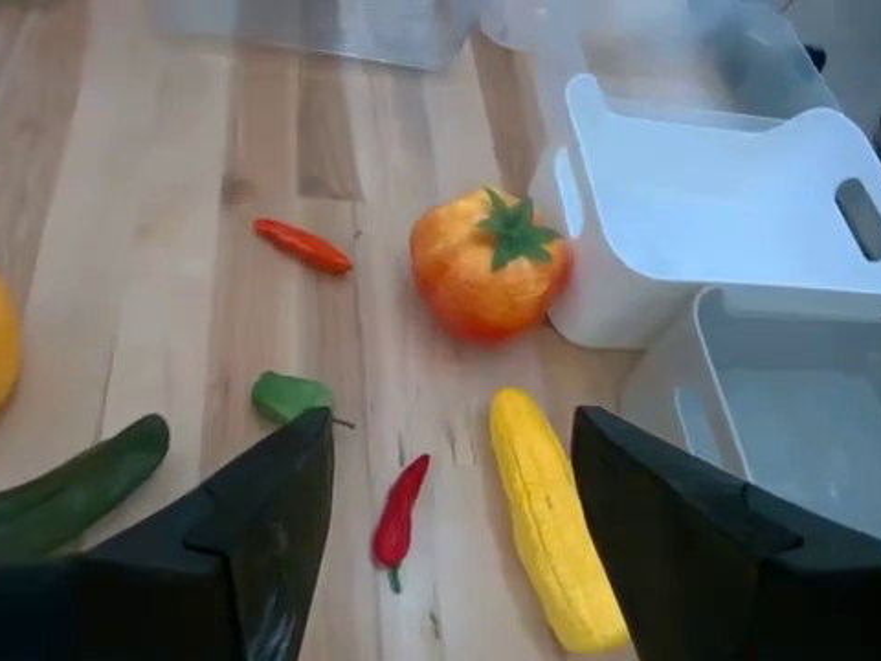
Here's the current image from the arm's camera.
For a person standing where the camera is and facing the same way, which hand, left or right, is farther from the dark cucumber?
=> Right
If I tell someone standing where the camera is to look left of the small red chili located at (393, 533) to find the dark cucumber, is that correct advice?
=> Yes
